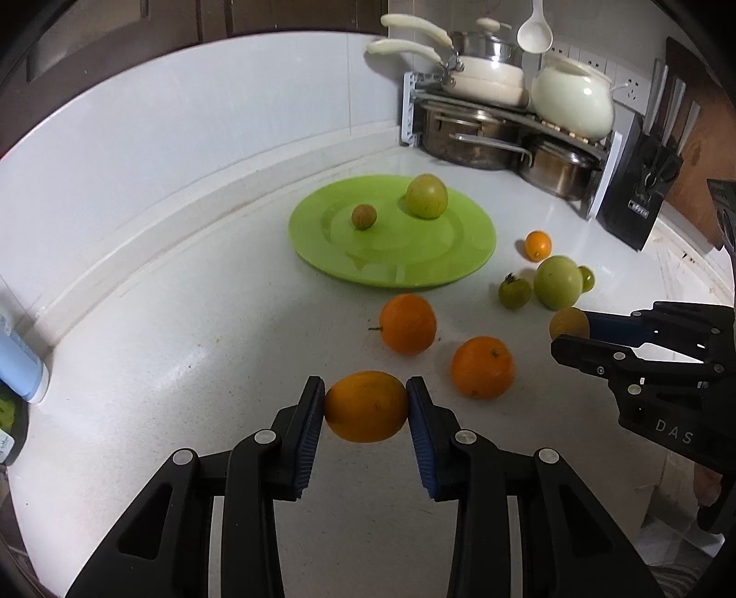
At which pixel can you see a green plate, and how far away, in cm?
(390, 257), 26.6 cm

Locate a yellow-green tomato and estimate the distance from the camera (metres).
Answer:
[427,194], 0.289 metres

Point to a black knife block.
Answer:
[639,192]

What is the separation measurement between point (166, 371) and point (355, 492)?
0.579 ft

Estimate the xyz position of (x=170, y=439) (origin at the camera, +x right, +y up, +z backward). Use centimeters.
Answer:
(-14.1, -9.3, -15.3)

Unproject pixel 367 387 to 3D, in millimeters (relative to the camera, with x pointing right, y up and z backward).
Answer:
(1, -30, -109)

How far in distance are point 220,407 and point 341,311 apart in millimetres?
121

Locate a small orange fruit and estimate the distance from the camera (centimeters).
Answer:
(367,405), 10.5 centimeters

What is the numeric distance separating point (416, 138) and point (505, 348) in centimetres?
53.2

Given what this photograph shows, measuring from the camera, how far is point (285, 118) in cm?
33.9

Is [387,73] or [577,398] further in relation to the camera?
[387,73]

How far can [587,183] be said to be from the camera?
1.232ft

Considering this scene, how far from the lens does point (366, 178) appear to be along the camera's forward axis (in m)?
0.358

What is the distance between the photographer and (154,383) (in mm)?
182

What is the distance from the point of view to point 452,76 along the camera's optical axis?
0.364 metres

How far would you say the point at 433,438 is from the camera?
3.15 inches

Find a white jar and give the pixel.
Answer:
(573, 98)

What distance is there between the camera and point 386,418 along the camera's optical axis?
105 millimetres

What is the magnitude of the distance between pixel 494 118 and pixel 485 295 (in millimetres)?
361

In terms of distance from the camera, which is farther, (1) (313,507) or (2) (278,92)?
(2) (278,92)

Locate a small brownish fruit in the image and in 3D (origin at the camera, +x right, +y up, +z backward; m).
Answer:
(364,216), at (-0.001, 0.100, -0.287)

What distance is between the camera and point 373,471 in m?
0.149

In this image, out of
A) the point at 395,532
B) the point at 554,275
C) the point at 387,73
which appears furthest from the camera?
the point at 387,73
